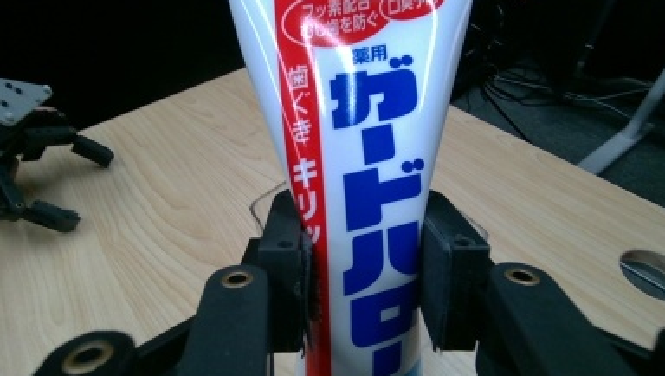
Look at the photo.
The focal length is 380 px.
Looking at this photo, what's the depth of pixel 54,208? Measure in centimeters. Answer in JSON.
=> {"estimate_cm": 32.8}
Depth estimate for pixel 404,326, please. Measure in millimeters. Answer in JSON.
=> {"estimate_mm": 91}
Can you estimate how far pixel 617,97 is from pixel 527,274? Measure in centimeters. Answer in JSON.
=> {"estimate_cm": 198.0}
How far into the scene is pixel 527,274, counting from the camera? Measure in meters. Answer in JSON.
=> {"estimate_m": 0.070}
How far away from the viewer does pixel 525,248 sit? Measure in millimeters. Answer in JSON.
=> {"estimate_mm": 329}
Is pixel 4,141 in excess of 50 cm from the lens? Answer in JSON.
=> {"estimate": false}
